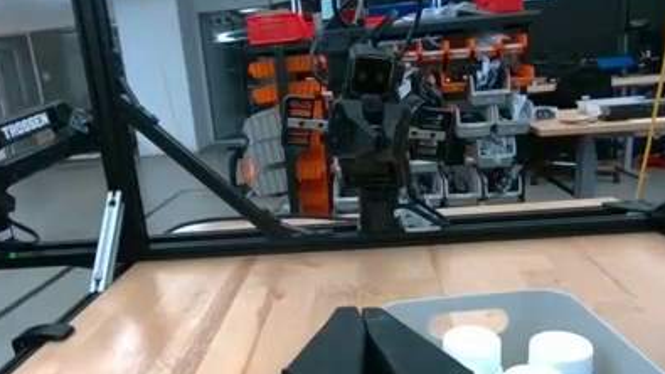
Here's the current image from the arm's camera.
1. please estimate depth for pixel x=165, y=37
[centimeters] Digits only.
507.5
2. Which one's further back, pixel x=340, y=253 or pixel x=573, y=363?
pixel x=340, y=253
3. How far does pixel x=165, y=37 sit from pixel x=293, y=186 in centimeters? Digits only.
299.4
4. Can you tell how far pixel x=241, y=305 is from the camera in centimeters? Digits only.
59.7
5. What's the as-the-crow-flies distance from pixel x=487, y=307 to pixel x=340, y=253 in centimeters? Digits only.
36.6
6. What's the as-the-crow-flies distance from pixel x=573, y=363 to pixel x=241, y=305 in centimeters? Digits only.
37.3
